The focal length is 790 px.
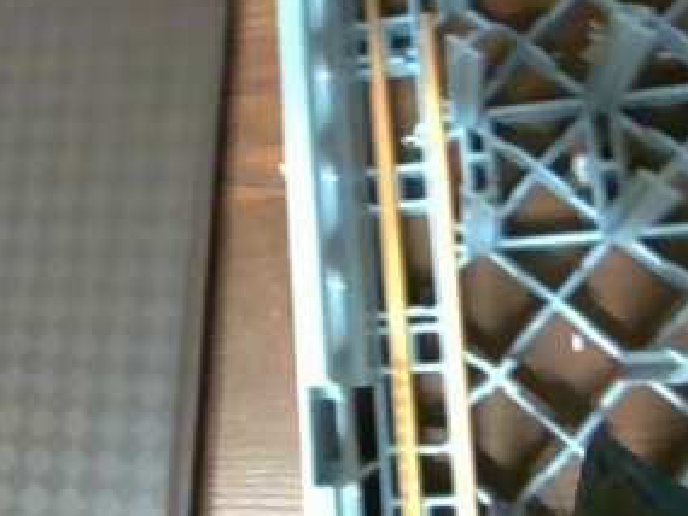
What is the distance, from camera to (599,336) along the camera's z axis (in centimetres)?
31.1

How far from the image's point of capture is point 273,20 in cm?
36.9

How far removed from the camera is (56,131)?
1.237ft

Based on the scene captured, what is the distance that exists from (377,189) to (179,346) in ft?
0.370

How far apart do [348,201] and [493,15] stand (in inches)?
4.54

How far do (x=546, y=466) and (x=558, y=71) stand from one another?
0.157 metres

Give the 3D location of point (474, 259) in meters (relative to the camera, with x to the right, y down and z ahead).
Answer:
(0.054, 0.000, 0.333)

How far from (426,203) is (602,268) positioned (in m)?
0.075

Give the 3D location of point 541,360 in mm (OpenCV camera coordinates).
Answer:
(79, 41, 325)

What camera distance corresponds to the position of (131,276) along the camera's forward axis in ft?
1.181

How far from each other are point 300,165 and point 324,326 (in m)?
0.052

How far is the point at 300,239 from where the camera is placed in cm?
24.8

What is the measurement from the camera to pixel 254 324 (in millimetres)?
349

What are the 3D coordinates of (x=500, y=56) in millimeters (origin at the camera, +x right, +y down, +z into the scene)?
(66, -86, 337)

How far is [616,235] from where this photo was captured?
0.301 m

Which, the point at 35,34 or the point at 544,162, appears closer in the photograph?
the point at 544,162

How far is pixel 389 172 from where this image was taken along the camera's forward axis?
329 millimetres

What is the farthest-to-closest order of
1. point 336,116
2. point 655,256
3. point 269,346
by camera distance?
point 269,346 > point 655,256 > point 336,116

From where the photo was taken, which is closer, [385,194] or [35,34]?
[385,194]

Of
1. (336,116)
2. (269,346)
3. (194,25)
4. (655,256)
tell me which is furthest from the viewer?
(194,25)

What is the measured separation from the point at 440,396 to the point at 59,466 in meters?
0.175

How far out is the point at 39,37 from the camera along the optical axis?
1.270ft
